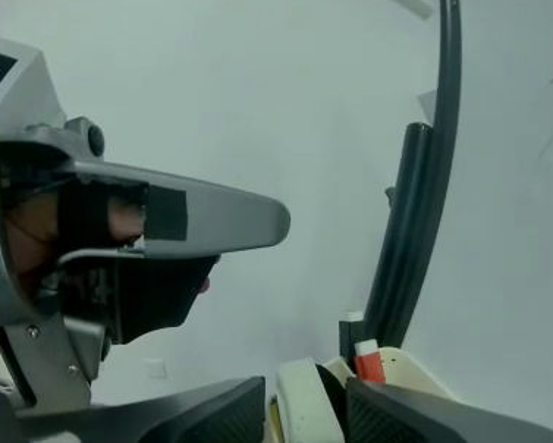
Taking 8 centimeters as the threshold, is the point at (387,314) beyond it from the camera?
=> Yep.
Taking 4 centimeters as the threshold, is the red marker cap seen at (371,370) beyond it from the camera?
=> Yep.
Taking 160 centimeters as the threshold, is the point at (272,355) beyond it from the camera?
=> Nope.
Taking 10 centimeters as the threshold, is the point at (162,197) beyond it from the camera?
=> Nope.
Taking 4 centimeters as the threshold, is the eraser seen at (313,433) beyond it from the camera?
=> Yep.
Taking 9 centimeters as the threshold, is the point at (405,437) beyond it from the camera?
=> Nope.
